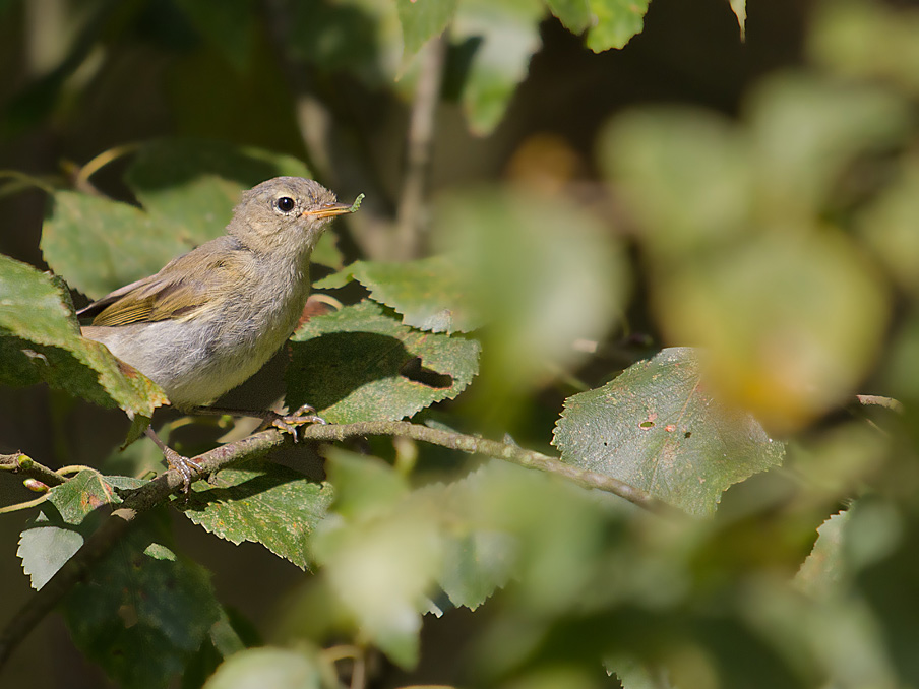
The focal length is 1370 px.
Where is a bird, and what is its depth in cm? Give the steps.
Pixel: (221, 304)
Edge pixels: (148, 435), (326, 188)
Size in the image = √((326 - 148)² + (435 - 188)²) = 304 px
Real size ≈ 8.3 cm
Depth = focal length × real size / size in the image = 1370 × 8.3 / 304 = 37.4 cm
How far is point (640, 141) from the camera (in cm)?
15.8
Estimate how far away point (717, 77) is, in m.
0.532
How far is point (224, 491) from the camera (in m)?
0.284
